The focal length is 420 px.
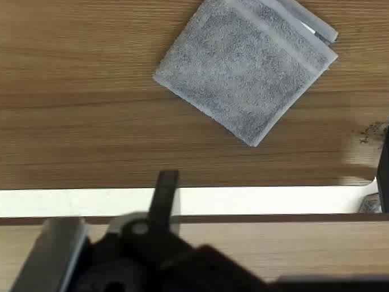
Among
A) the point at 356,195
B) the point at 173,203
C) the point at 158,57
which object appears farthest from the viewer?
the point at 356,195

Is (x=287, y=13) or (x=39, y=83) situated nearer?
(x=287, y=13)

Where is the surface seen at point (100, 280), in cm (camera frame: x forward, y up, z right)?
(11.0, -3.5, -2.4)

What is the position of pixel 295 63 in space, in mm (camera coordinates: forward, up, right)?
(520, 105, 129)

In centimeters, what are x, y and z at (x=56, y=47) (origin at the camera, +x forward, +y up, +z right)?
(54.1, 12.6, -17.4)

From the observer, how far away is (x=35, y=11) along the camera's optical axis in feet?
1.694

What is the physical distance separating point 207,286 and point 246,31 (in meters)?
0.458

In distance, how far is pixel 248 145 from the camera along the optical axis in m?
0.588

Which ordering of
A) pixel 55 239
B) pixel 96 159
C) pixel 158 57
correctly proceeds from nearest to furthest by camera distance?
pixel 55 239 < pixel 158 57 < pixel 96 159

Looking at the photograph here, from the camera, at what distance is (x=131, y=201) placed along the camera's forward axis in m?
1.501

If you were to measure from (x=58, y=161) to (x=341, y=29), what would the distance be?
1.460 ft

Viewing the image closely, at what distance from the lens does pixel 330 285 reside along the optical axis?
9.5 centimetres

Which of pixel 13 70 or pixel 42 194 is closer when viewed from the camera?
pixel 13 70

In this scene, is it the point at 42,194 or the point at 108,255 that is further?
the point at 42,194

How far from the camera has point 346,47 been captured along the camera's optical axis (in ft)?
1.696

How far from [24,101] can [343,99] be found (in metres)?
0.439

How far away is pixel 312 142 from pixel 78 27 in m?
0.355

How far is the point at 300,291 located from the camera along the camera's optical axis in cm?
9.2

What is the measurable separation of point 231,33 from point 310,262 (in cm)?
32.1

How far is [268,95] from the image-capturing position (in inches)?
21.61

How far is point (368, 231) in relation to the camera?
0.521 metres

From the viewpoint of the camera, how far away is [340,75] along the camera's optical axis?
540 mm

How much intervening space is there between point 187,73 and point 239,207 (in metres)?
1.041
